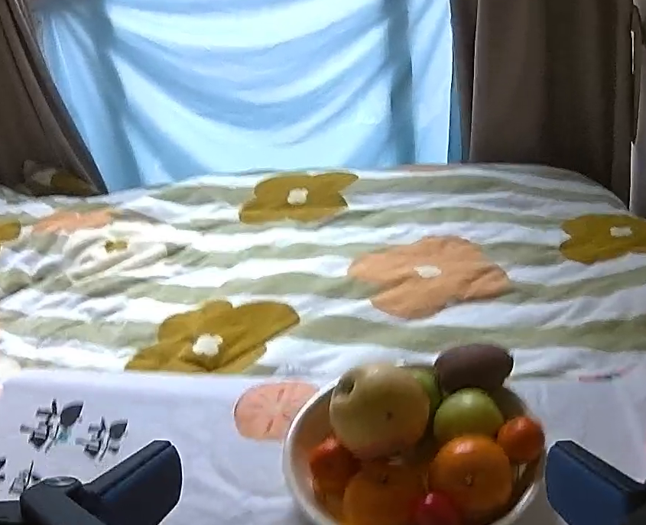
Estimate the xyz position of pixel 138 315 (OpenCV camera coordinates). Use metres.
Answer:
(-0.357, 0.098, 1.061)

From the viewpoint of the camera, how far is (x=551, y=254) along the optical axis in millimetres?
1055

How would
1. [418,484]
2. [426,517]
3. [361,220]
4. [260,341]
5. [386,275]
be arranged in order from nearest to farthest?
[426,517] → [418,484] → [260,341] → [386,275] → [361,220]

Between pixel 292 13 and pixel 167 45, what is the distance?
0.408m

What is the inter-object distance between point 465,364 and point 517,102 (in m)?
1.240

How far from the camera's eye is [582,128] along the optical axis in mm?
1495

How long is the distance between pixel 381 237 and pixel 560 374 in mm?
528

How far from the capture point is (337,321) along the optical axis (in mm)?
944

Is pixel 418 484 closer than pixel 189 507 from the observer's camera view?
Yes

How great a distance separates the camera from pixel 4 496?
44.0cm

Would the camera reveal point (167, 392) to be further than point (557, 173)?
No

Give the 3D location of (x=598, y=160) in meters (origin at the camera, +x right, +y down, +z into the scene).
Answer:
(0.799, -0.315, 1.514)

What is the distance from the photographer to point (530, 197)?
4.171 feet

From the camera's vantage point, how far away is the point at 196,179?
5.079 ft

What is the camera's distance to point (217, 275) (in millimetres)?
1150

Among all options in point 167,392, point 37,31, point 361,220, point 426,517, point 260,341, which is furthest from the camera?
point 37,31

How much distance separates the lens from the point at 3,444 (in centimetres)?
50.3

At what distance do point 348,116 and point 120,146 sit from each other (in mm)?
779

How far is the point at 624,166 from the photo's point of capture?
1.442 meters

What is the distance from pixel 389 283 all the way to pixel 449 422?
616mm

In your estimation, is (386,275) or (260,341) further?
(386,275)

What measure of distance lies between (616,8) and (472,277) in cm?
91.4

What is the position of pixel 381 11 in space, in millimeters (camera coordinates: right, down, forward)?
(165, -752, 1581)
